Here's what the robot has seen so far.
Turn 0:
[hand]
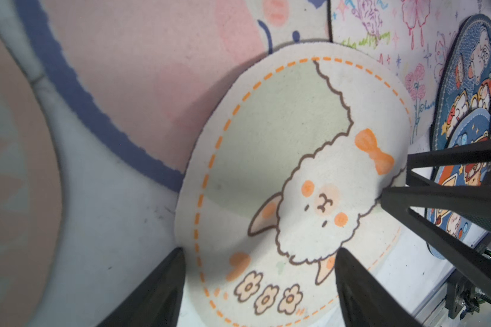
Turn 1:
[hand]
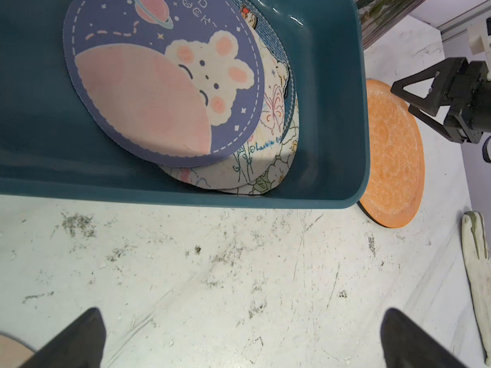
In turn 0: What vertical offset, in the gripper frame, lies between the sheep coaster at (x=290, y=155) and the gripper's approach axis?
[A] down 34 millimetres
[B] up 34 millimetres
B

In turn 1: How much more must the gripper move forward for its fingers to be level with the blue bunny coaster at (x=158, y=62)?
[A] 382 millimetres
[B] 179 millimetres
B

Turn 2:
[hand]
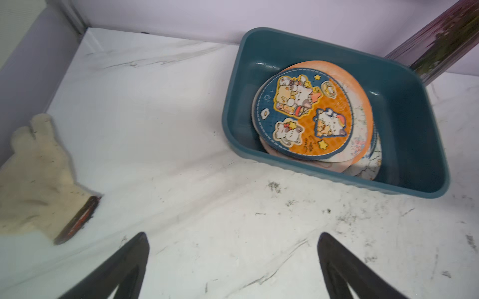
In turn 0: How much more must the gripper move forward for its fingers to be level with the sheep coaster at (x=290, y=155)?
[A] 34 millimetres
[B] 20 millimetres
A

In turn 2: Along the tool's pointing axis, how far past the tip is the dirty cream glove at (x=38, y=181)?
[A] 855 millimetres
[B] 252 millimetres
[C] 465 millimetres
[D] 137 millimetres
D

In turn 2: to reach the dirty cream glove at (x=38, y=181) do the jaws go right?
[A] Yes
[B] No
B

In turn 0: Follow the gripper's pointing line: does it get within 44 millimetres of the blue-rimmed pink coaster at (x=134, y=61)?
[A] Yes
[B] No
B

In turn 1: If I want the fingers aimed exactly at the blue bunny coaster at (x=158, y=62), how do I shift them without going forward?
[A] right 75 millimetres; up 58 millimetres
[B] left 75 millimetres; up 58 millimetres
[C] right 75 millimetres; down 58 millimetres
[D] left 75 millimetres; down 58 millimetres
B

